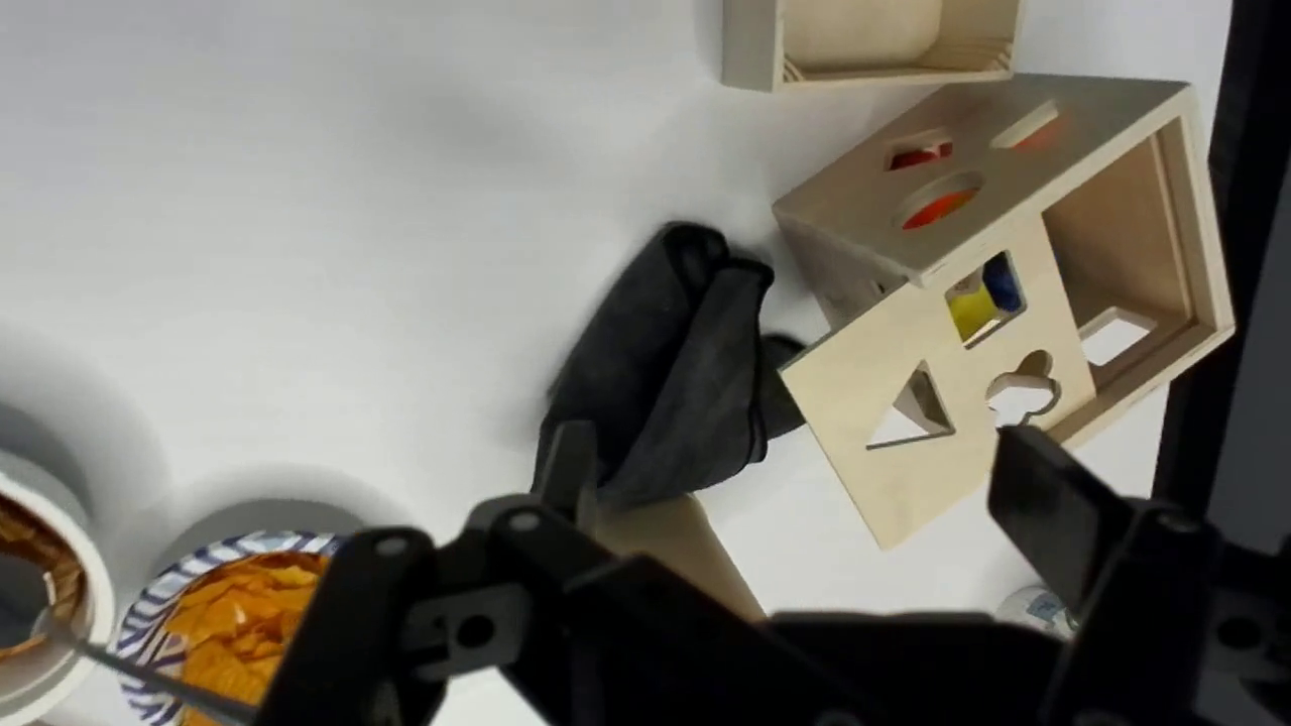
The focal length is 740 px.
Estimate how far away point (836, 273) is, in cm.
37.9
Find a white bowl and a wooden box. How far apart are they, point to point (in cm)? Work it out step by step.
White bowl: pixel (42, 674), depth ≈ 36.6 cm
Wooden box: pixel (1029, 188), depth ≈ 29.8 cm
Gap across the image ≈ 50.4 cm
Depth gap = 36.6 - 29.8 = 6.8 cm
Total distance = √(gap across the image² + depth gap²) = √(50.4² + 6.8²) = 50.9 cm
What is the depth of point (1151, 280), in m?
0.362
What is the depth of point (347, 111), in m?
0.341
